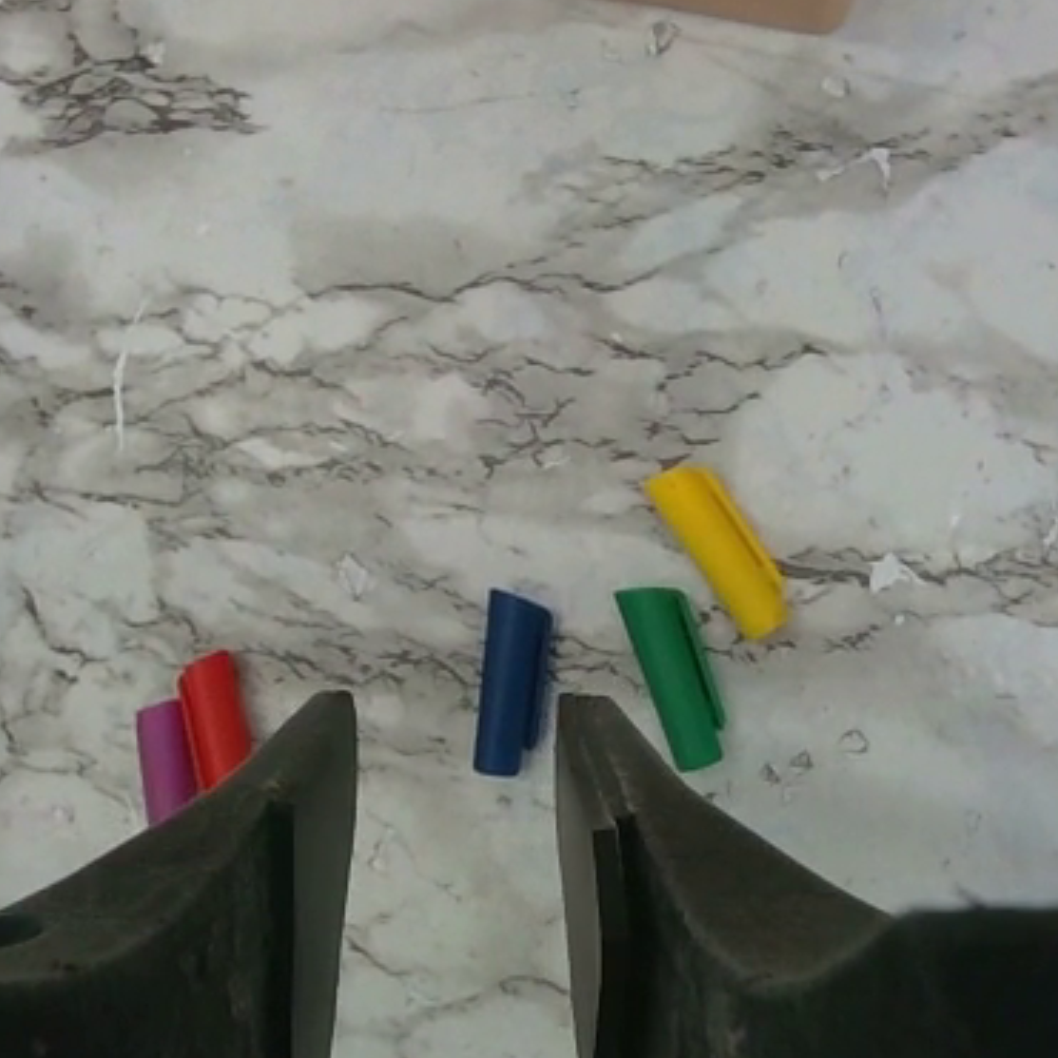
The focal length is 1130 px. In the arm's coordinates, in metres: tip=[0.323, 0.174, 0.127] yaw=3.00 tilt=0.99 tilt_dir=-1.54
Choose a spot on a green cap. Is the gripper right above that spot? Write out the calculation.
Green cap: at (657, 614)
Where the gripper would land: (592, 696)
Offset right in the image ≈ 0.016 m
Offset up in the image ≈ 0.017 m
Image right, in the arm's axes = (cos(yaw), sin(yaw)) = (cos(3.00), sin(3.00)) = (-0.990, 0.141)
Image up, in the arm's axes = (-sin(yaw), cos(yaw)) = (-0.141, -0.990)
Move = offset right * image right + offset up * image up = 0.016 * (-0.990, 0.141) + 0.017 * (-0.141, -0.990) = (-0.018, -0.015) m
Goal = tip + move = (0.323, 0.174) + (-0.018, -0.015) = (0.305, 0.159) m
Length of the move = sqrt((-0.018)^2 + (-0.015)^2) = 0.023 m
Lined up (within 0.02 m)? 0.023 >= 0.02, so no
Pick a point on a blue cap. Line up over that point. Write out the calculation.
Blue cap: at (517, 648)
Where the gripper would land: (592, 696)
Offset right in the image ≈ -0.016 m
Offset up in the image ≈ 0.011 m
Image right, in the arm's axes = (cos(yaw), sin(yaw)) = (cos(3.00), sin(3.00)) = (-0.990, 0.141)
Image up, in the arm's axes = (-sin(yaw), cos(yaw)) = (-0.141, -0.990)
Move = offset right * image right + offset up * image up = -0.016 * (-0.990, 0.141) + 0.011 * (-0.141, -0.990) = (0.014, -0.013) m
Goal = tip + move = (0.323, 0.174) + (0.014, -0.013) = (0.337, 0.161) m
Length of the move = sqrt(0.014^2 + (-0.013)^2) = 0.019 m
Lined up before moving (within 0.02 m)? 0.019 < 0.02, so yes
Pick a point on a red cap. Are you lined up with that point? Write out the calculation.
Red cap: at (206, 682)
Where the gripper would land: (592, 696)
Offset right in the image ≈ -0.091 m
Offset up in the image ≈ 0.003 m
Image right, in the arm's axes = (cos(yaw), sin(yaw)) = (cos(3.00), sin(3.00)) = (-0.990, 0.141)
Image up, in the arm's axes = (-sin(yaw), cos(yaw)) = (-0.141, -0.990)
Move = offset right * image right + offset up * image up = -0.091 * (-0.990, 0.141) + 0.003 * (-0.141, -0.990) = (0.090, -0.016) m
Goal = tip + move = (0.323, 0.174) + (0.090, -0.016) = (0.413, 0.158) m
Length of the move = sqrt(0.090^2 + (-0.016)^2) = 0.091 m
Lined up (within 0.02 m)? 0.091 >= 0.02, so no
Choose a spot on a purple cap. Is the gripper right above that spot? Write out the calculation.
Purple cap: at (155, 762)
Where the gripper would land: (592, 696)
Offset right in the image ≈ -0.106 m
Offset up in the image ≈ -0.016 m
Image right, in the arm's axes = (cos(yaw), sin(yaw)) = (cos(3.00), sin(3.00)) = (-0.990, 0.141)
Image up, in the arm's axes = (-sin(yaw), cos(yaw)) = (-0.141, -0.990)
Move = offset right * image right + offset up * image up = -0.106 * (-0.990, 0.141) + (-0.016) * (-0.141, -0.990) = (0.107, 0.001) m
Goal = tip + move = (0.323, 0.174) + (0.107, 0.001) = (0.430, 0.175) m
Length of the move = sqrt(0.107^2 + 0.001^2) = 0.107 m
Lined up (within 0.02 m)? 0.107 >= 0.02, so no
